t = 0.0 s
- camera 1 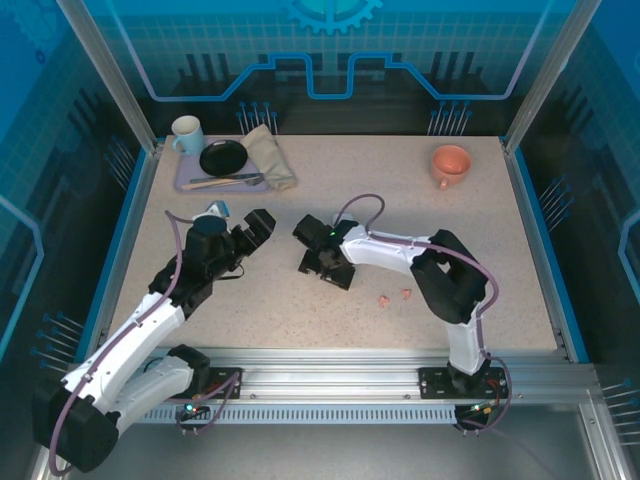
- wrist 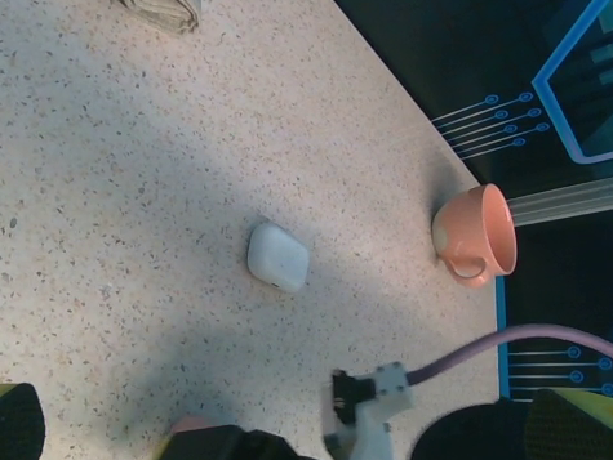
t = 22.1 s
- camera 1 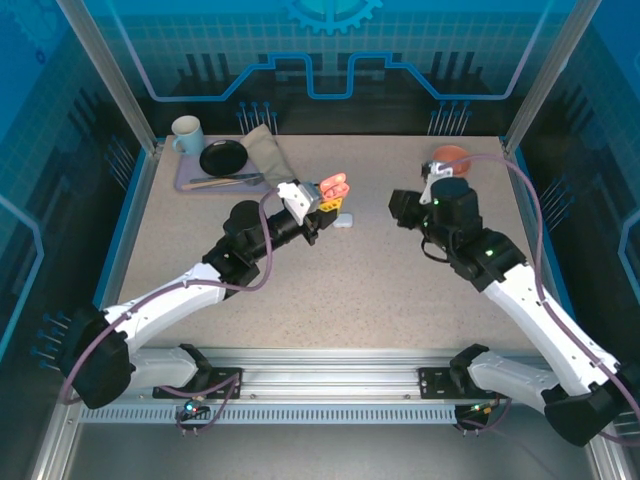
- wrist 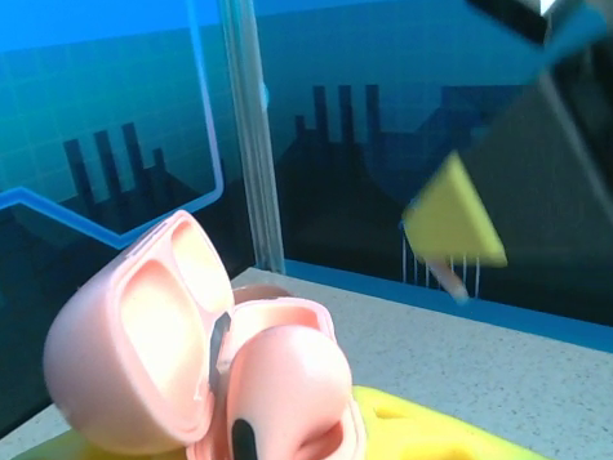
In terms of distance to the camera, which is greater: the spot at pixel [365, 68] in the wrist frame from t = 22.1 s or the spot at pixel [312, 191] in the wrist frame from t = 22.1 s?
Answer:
Comparing the spot at pixel [365, 68] in the wrist frame from t = 22.1 s with the spot at pixel [312, 191] in the wrist frame from t = 22.1 s, the object at greater depth is the spot at pixel [312, 191] in the wrist frame from t = 22.1 s.
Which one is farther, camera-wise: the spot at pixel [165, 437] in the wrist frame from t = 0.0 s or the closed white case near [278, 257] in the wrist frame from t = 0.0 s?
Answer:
Of the spot at pixel [165, 437] in the wrist frame from t = 0.0 s and the closed white case near [278, 257] in the wrist frame from t = 0.0 s, the more remote from the camera is the closed white case near [278, 257] in the wrist frame from t = 0.0 s.
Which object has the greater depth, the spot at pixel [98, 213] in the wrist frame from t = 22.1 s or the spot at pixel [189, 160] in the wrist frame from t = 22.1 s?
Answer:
Comparing how far the spot at pixel [98, 213] in the wrist frame from t = 22.1 s and the spot at pixel [189, 160] in the wrist frame from t = 22.1 s are from the camera, the farther is the spot at pixel [189, 160] in the wrist frame from t = 22.1 s.
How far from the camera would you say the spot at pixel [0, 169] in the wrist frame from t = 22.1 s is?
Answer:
The distance from the camera to the spot at pixel [0, 169] in the wrist frame from t = 22.1 s is 51.5 centimetres.
